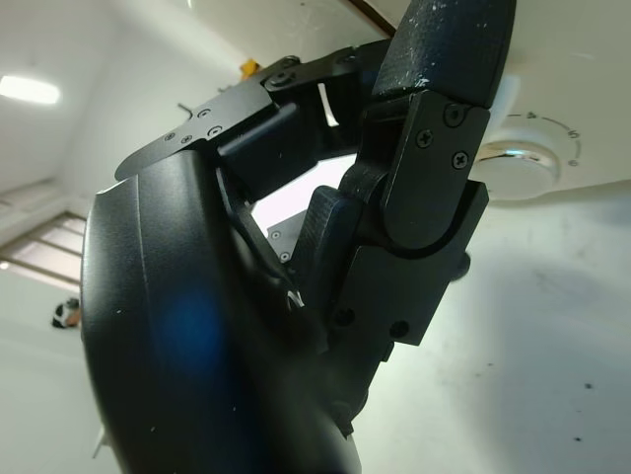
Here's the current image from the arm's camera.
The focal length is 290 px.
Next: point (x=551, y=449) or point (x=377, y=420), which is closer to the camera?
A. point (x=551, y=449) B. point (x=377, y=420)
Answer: A
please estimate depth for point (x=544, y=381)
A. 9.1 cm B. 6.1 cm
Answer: A
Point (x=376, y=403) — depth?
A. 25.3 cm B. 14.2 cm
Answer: B
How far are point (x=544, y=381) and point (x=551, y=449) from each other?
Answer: 1.9 cm
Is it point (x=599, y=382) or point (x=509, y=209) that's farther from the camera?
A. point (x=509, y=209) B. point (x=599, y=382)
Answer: A
